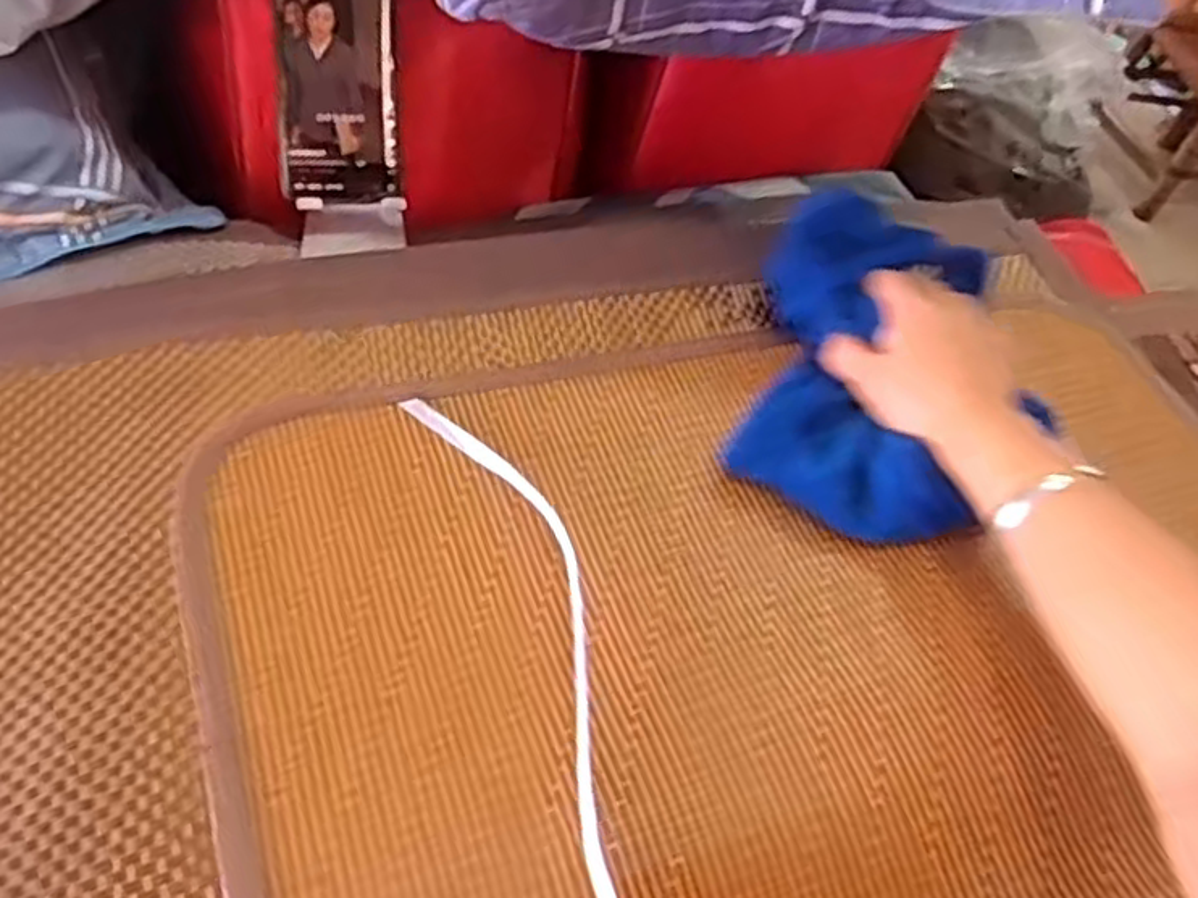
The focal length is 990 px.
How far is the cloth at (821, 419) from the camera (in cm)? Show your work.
Edge pixels: (852, 190), (852, 540)
Physical size ≈ 19.9 cm
Size in the image = 540 - 190 = 350 px
Depth = focal length × physical size / size in the image = 990 × 19.9 / 350 = 56.3 cm
